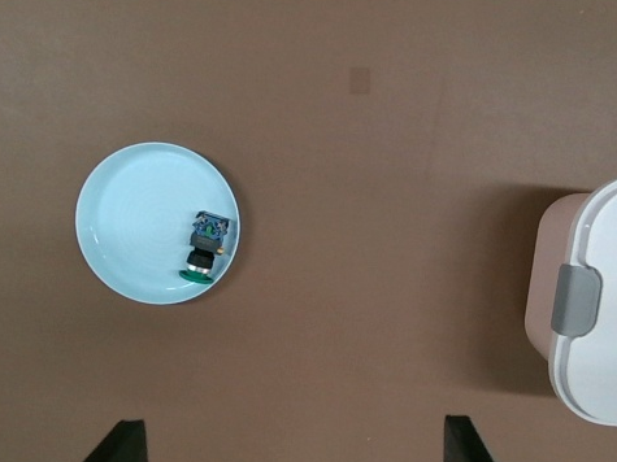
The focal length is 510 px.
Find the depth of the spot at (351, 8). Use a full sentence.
The spot at (351, 8) lies at roughly 559 mm from the camera.
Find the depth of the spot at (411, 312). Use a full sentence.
The spot at (411, 312) lies at roughly 601 mm from the camera.
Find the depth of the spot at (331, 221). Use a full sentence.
The spot at (331, 221) lies at roughly 589 mm from the camera.
